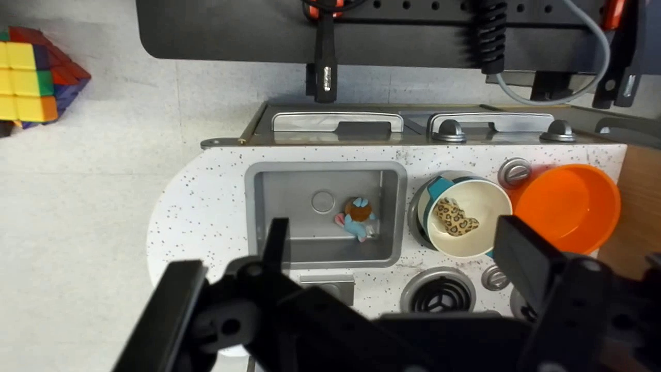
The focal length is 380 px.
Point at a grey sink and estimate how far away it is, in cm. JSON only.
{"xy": [325, 166], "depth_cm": 59.2}
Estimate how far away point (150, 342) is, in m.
0.09
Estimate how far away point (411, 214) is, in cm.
60.7
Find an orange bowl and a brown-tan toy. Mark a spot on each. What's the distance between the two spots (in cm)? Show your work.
Orange bowl: at (573, 206), depth ≈ 58.0 cm
Brown-tan toy: at (454, 217), depth ≈ 57.1 cm
Gap across the image ≈ 18.5 cm
Depth gap = 58.0 - 57.1 = 0.9 cm
Straight-line distance = sqrt(gap across the image^2 + depth gap^2) = sqrt(18.5^2 + 0.9^2) = 18.5 cm
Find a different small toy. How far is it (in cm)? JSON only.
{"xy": [357, 220], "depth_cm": 66.2}
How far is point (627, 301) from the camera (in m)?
0.11
